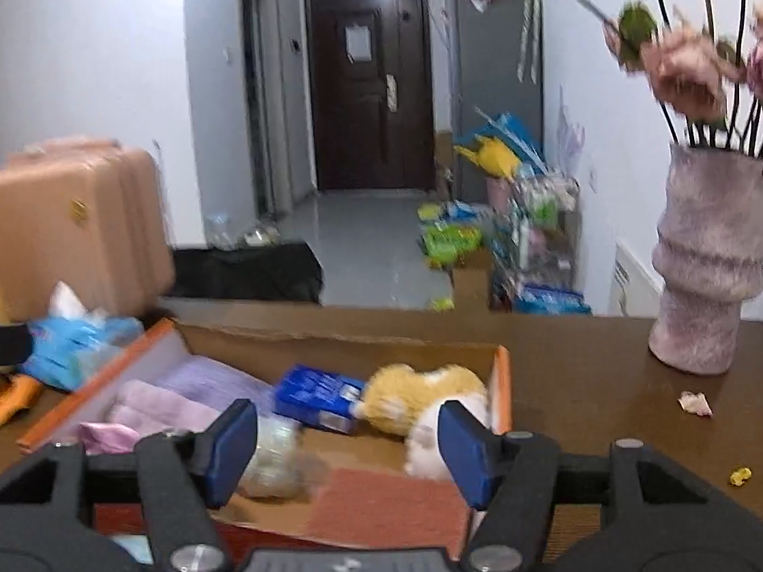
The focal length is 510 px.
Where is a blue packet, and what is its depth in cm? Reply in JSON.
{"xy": [318, 399], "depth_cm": 42.6}
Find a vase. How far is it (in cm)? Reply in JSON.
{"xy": [710, 263], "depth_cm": 40.4}
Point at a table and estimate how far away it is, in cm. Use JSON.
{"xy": [621, 393], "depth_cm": 44.4}
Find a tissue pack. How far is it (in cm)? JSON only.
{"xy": [76, 345], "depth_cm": 48.8}
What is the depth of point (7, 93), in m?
2.791
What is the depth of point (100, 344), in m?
0.491
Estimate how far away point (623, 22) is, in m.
0.332
